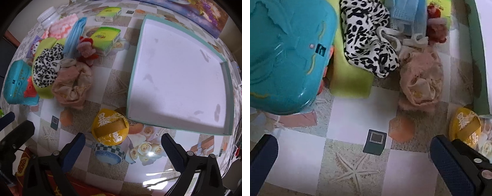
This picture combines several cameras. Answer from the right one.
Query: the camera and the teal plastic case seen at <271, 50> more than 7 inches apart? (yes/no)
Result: no
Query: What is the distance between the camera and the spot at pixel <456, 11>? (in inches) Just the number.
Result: 9.4
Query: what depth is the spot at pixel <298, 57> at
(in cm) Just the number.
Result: 9.3
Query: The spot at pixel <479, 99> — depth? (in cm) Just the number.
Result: 20.3
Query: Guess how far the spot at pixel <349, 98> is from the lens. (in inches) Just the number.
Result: 7.3
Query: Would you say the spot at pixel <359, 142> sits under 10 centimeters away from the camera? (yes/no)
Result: no
